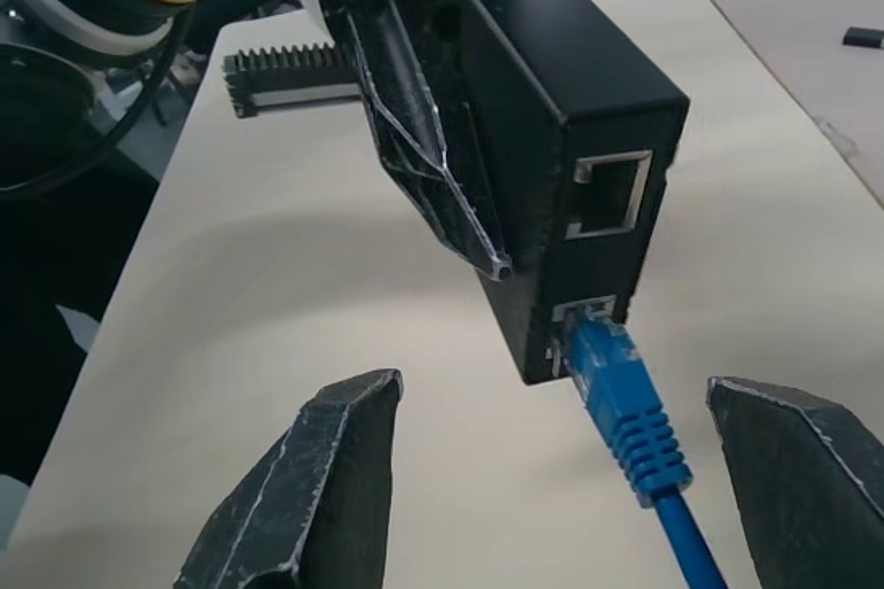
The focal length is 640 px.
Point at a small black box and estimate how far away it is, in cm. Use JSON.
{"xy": [582, 118], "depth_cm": 8.7}
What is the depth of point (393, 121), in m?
0.111
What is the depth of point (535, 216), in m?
0.099
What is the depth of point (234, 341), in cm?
30.0
